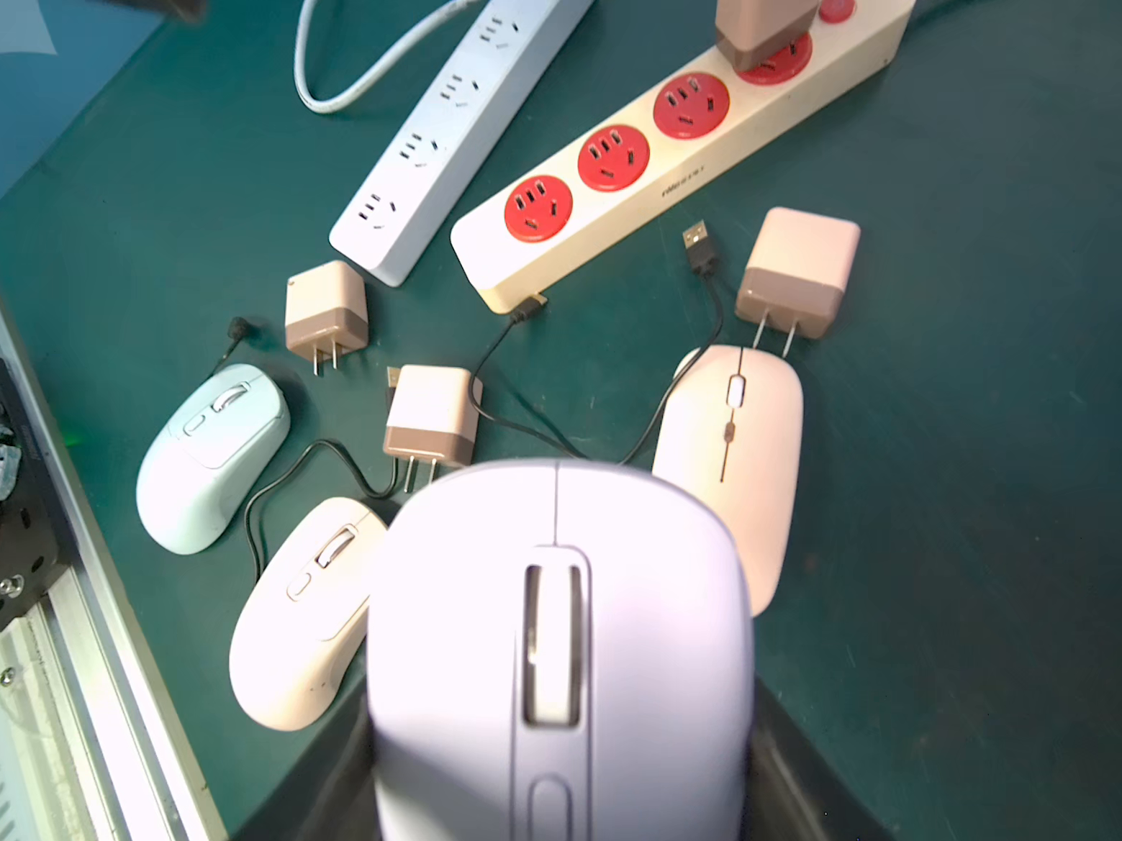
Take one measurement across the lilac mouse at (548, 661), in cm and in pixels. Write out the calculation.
Real size ≈ 5.8 cm
Edges: (367, 661), (753, 661)
Apparent size = 753 − 367 = 386 px
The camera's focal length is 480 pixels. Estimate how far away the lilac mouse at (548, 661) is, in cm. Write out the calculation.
Depth = focal length × real size ÷ apparent size = 480 × 5.8 ÷ 386 = 7.2 cm
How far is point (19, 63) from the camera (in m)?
0.43
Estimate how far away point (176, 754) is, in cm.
26.0
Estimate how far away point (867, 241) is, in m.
0.23
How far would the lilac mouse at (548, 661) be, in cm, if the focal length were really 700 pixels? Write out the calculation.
Depth = focal length × real size ÷ apparent size = 700 × 5.8 ÷ 386 = 10.5 cm
